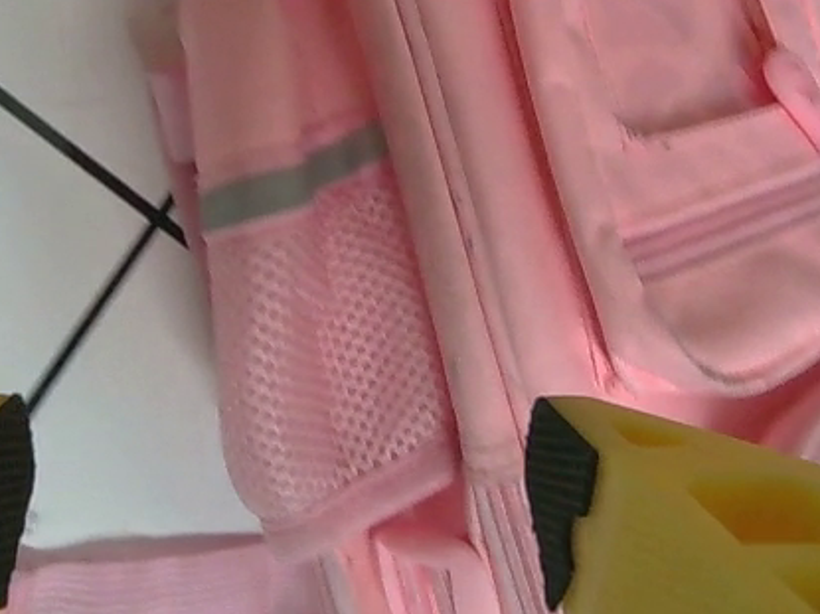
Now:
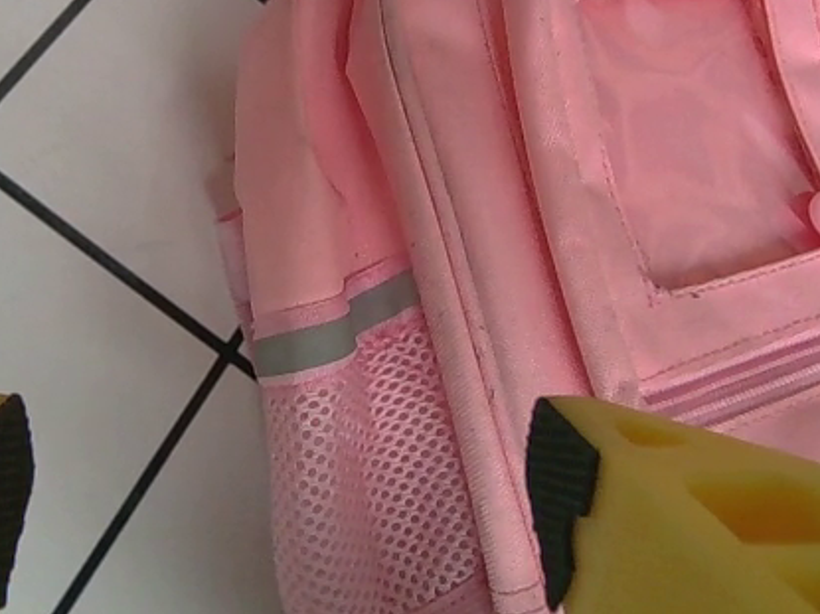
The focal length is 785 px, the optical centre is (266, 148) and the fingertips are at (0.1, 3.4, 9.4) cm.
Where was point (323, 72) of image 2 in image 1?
out of view
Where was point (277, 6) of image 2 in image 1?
out of view
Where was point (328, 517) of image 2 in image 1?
[280, 376]
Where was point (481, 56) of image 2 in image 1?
out of view
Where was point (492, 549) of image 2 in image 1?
[465, 406]
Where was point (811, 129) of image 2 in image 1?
out of view
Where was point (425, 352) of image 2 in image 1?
[386, 211]
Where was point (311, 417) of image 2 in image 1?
[264, 270]
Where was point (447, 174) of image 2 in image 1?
[422, 9]
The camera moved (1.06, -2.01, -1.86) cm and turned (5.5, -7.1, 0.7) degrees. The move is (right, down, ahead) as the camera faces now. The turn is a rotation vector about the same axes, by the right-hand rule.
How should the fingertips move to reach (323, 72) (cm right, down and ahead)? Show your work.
Same point in image 1: out of view, so can't triangulate
Depth by eye ≈ 19.5 cm
Right of the camera = (x − centre x) × depth ÷ focal length = (323 − 266) × 19.5 ÷ 785 = 1.4 cm
Down from the camera = (y − centre y) × depth ÷ focal length = (72 − 148) × 19.5 ÷ 785 = -1.9 cm
From the fingertips = (right, down, depth) − fingertips = (1.4, -1.9, 19.5) − (0.1, 3.4, 9.4) = (1.3, -5.3, 10.1) cm
If I closed now, would that point be between the fingertips? no
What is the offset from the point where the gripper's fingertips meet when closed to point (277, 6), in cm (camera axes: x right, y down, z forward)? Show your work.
Same point in image 1: out of view, so can't triangulate
Depth by eye ≈ 20.4 cm
Right of the camera = (x − centre x) × depth ÷ focal length = (277 − 266) × 20.4 ÷ 785 = 0.3 cm
Down from the camera = (y − centre y) × depth ÷ focal length = (6 − 148) × 20.4 ÷ 785 = -3.7 cm
From the fingertips = (right, down, depth) − fingertips = (0.3, -3.7, 20.4) − (0.1, 3.4, 9.4) = (0.2, -7.1, 11.0) cm
If I closed now, would that point be between the fingertips? no
